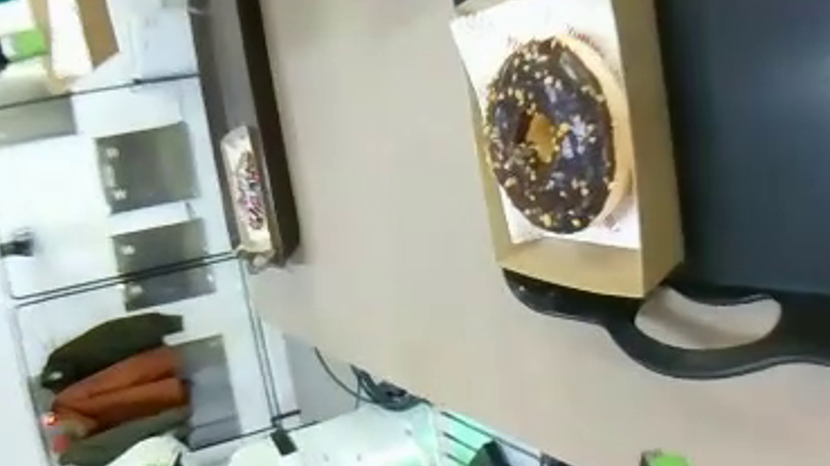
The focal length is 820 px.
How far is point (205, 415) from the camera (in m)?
4.44
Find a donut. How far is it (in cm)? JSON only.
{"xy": [556, 118], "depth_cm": 36.6}
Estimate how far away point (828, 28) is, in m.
0.26
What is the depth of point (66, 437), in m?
3.91
